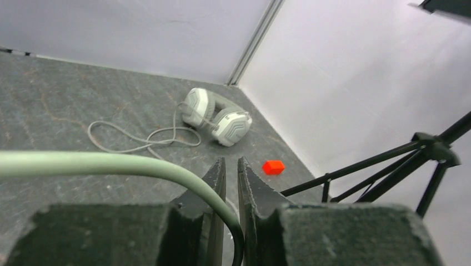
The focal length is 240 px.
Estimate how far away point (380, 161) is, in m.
0.388
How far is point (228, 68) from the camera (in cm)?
94.4
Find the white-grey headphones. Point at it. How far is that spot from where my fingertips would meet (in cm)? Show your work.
Where the fingertips would meet: pixel (231, 160), depth ≈ 15.0 cm
White-grey headphones: pixel (231, 123), depth ≈ 53.7 cm
Ahead = object depth − fingertip depth = 53.7 − 15.0 = 38.7 cm
Right of the fingertips ≈ -0.5 cm
Down from the fingertips ≈ -4.0 cm
Total distance = √(ahead² + right² + down²) = √(38.7² + (-0.5)² + (-4.0)²) = 38.9 cm
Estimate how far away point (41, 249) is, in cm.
3.0
